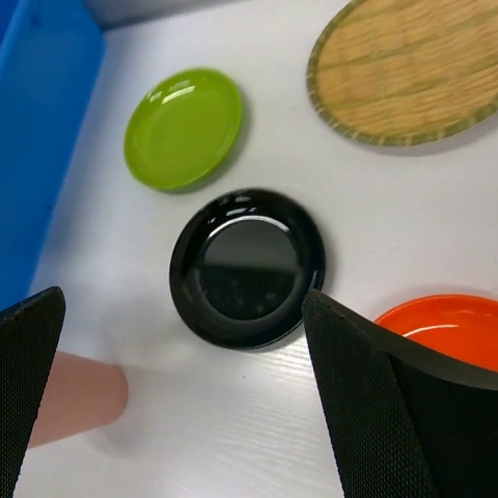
[request] Name the object, the black plate near (247, 259) or the lime green plate near (183, 129), that is closer to the gripper's fingertips.
A) the lime green plate
B) the black plate
[reply] B
[request] Left or right: which way does the black plate near (247, 259) travel to reach the orange plate near (471, 329) in this shot?
A) right
B) left
[reply] A
[request] Which way must the lime green plate near (183, 129) move to reach the woven plate near (404, 72), left or right?
A) right
B) left
[reply] A
[request] relative to the camera, is the orange plate near (471, 329) farther or closer than the lime green plate near (183, 129)?
A) farther
B) closer
[reply] B
[request] As the frame is displayed, does the orange plate near (471, 329) sit down or up from the woven plate near (404, 72)?
A) up
B) down
[reply] B
[request] Would a 200mm forward shift leave the gripper's fingertips short of the woven plate near (404, 72)?
A) Yes
B) No
[reply] A
